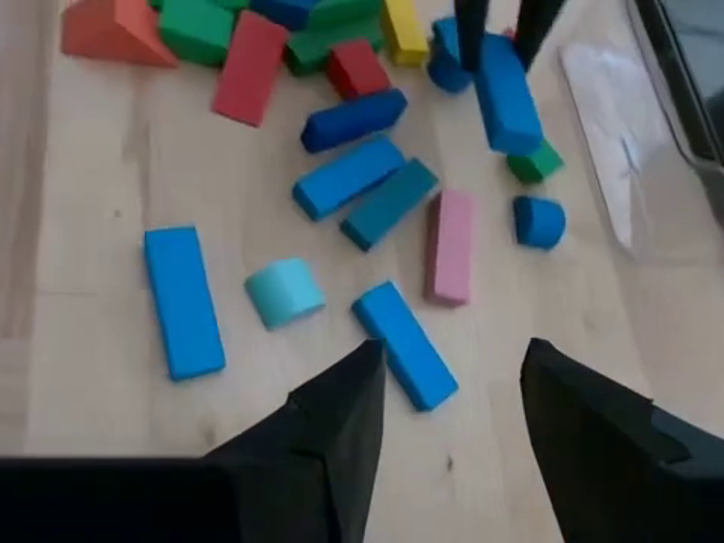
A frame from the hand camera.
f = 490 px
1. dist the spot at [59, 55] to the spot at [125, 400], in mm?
196mm
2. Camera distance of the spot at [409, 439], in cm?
27.5cm
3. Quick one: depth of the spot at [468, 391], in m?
0.296m
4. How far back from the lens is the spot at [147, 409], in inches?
9.5in
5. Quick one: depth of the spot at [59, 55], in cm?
29.1cm
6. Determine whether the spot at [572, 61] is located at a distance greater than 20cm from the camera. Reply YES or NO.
YES
